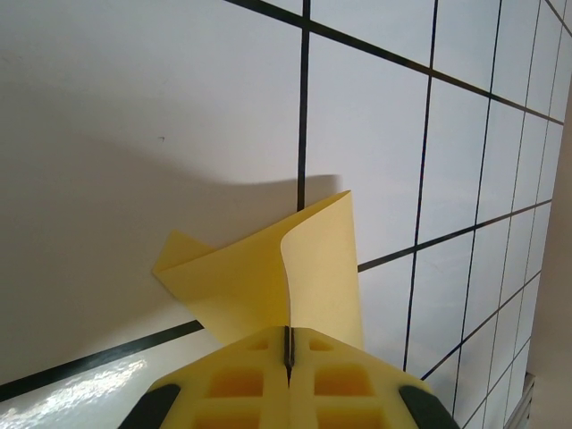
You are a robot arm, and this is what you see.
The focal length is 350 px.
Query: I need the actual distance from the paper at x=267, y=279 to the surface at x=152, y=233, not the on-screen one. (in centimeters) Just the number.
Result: 4.1
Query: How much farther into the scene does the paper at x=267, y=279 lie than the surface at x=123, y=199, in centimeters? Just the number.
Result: 2.8
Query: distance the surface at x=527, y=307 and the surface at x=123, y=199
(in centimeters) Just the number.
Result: 54.1
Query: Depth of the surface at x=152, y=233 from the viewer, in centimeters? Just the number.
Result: 9.8
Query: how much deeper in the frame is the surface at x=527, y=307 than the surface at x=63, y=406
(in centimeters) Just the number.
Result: 38.0
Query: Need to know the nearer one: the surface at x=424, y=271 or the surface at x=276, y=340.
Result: surface at x=276, y=340
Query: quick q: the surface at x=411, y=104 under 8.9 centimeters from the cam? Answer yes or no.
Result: No.
